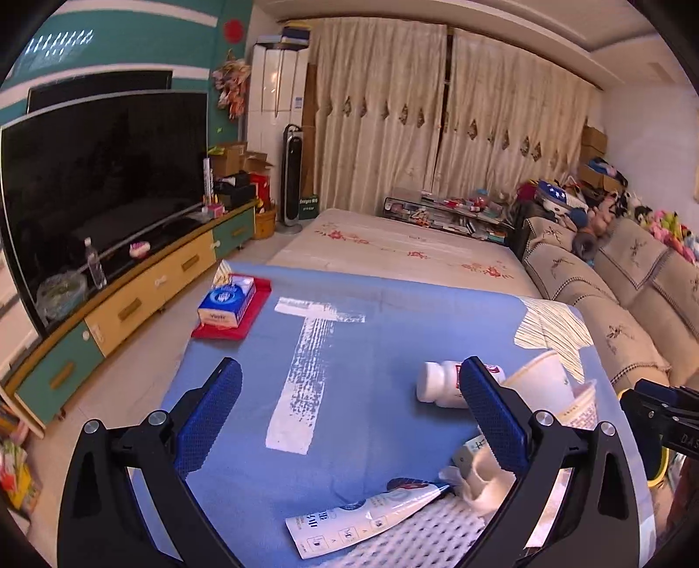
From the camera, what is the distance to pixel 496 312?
365mm

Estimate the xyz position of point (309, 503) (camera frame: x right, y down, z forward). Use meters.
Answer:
(-0.029, 0.166, 0.156)

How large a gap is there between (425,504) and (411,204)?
2.57 meters

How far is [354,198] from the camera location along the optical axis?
2.69m

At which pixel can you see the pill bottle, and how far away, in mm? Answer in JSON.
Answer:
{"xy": [437, 385], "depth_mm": 228}

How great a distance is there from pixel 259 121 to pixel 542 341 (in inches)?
98.14

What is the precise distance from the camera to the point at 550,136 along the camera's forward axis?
1.81m

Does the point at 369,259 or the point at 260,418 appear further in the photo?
the point at 369,259

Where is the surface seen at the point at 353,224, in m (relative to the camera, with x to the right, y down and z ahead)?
(0.053, -0.529, 2.185)

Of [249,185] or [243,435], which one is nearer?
[243,435]

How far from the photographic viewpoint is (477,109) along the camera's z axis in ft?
6.52

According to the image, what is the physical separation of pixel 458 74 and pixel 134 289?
307.4cm

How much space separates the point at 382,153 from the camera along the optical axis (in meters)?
2.43

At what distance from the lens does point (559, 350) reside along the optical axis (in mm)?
310

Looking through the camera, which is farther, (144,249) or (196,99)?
(196,99)

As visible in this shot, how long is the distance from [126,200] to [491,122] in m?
3.05

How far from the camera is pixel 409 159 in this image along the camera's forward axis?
8.163 ft

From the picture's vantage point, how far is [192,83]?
51.87 inches
